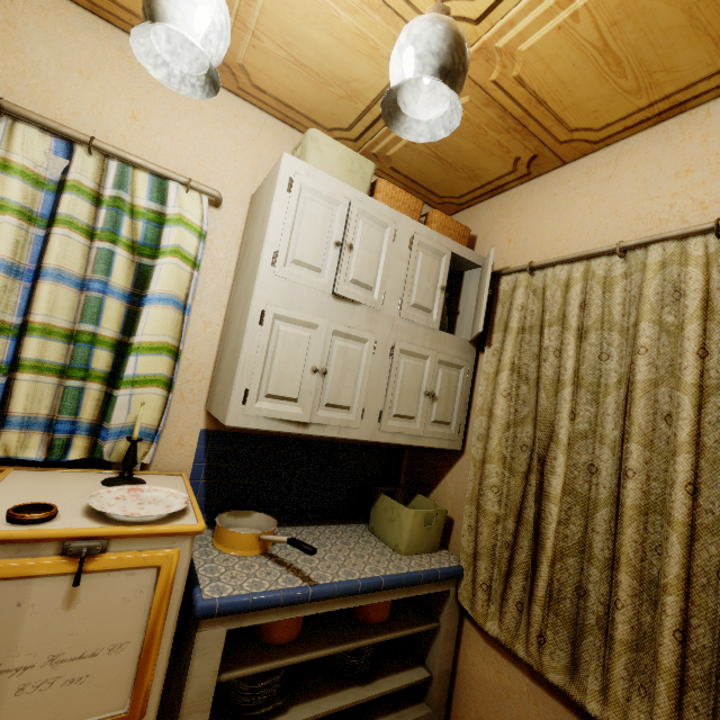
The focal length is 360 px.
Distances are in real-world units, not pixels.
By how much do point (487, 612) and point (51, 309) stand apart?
2253mm

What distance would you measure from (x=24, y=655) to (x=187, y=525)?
46cm

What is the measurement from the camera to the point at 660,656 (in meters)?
1.12

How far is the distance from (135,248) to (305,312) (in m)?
0.80

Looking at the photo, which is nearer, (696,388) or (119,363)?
(696,388)

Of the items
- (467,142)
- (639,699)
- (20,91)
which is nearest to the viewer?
(639,699)

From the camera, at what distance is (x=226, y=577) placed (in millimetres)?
1329

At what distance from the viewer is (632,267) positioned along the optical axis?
4.77ft

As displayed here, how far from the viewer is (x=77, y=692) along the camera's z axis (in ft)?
3.30

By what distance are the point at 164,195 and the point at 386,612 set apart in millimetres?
2173

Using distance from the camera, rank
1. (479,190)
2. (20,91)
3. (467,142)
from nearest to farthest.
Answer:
1. (20,91)
2. (467,142)
3. (479,190)

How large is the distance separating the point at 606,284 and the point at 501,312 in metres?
0.50

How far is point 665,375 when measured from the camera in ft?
4.19

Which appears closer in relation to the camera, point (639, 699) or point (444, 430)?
point (639, 699)

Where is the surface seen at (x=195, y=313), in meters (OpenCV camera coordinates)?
(-0.79, -0.22, 1.73)

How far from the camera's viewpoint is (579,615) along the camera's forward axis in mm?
1350

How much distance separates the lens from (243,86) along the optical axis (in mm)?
1746

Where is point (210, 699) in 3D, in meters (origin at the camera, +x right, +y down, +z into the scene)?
(-0.50, 1.13, 1.20)

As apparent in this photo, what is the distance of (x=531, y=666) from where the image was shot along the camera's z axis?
1435 millimetres

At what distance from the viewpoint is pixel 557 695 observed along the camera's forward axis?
1429 millimetres

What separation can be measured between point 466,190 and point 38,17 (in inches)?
83.5

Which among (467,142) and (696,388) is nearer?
(696,388)

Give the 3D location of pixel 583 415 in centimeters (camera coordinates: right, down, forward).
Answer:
(89, 22, 143)
